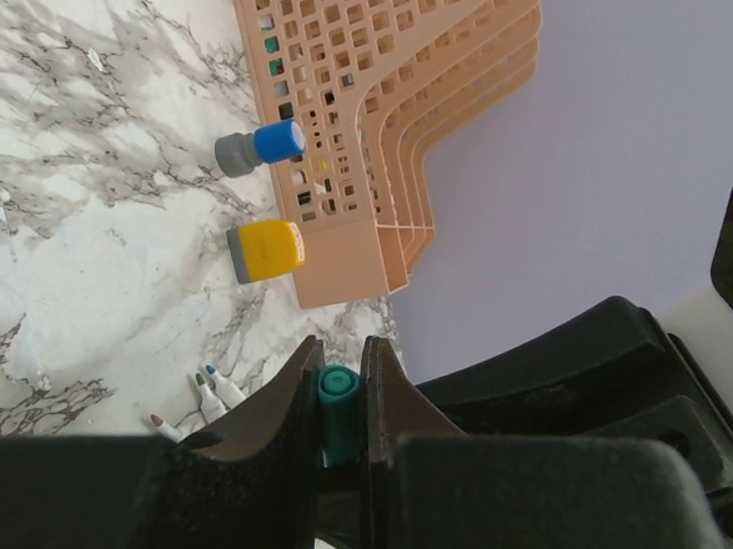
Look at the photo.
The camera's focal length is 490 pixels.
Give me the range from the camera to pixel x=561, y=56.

About 0.691 m.

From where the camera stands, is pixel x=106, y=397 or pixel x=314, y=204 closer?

Pixel x=106, y=397.

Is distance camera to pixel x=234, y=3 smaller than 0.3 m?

No.

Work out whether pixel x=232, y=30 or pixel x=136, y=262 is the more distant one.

Pixel x=232, y=30.

